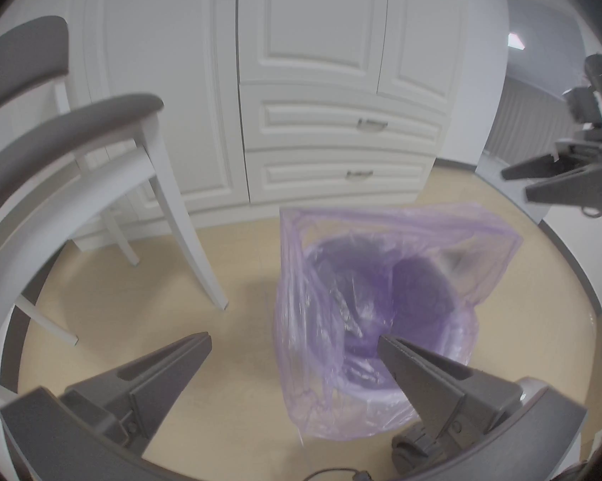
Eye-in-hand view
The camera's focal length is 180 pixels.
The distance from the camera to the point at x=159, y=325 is 13.9 in.
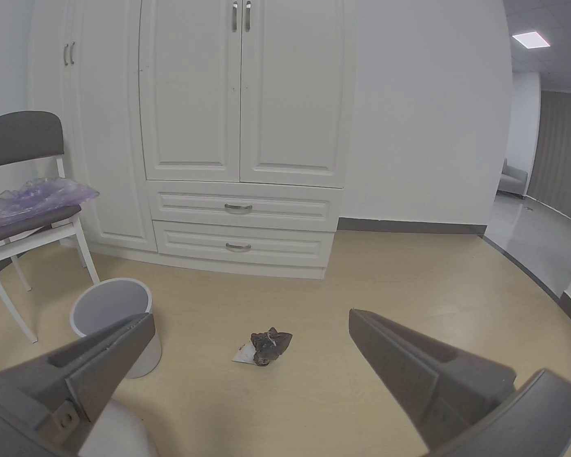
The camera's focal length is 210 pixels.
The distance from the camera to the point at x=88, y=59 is 18.2 in.
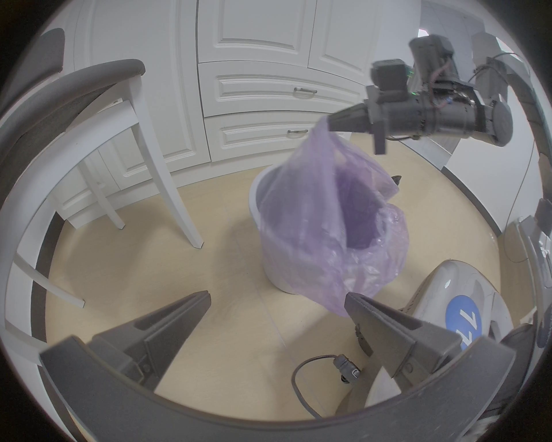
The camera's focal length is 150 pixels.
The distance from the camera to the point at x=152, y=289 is 12.1 in.
